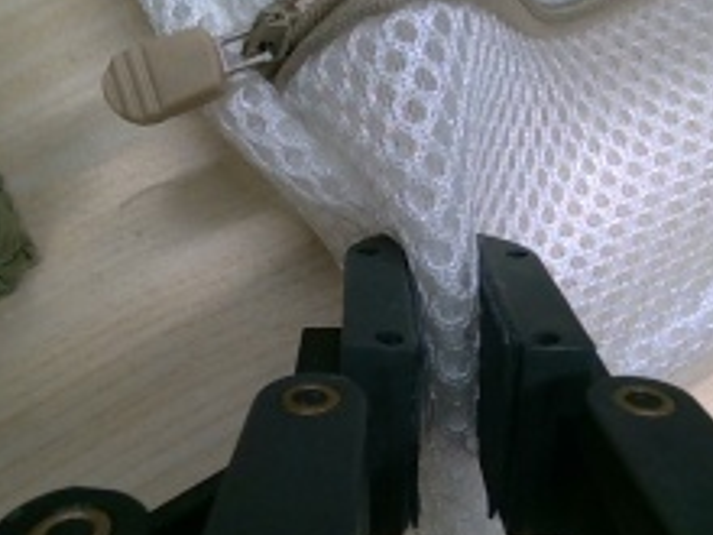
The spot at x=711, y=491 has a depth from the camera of 0.057 metres.
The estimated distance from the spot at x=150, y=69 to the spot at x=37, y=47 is 0.043 metres.
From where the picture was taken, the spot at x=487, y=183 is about 0.103 metres away.
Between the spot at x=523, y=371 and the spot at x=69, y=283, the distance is 0.073 metres.
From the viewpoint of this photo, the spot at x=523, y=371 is 0.076 metres away.
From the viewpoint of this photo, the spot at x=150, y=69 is 0.090 metres away.
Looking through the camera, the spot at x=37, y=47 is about 0.120 metres away.
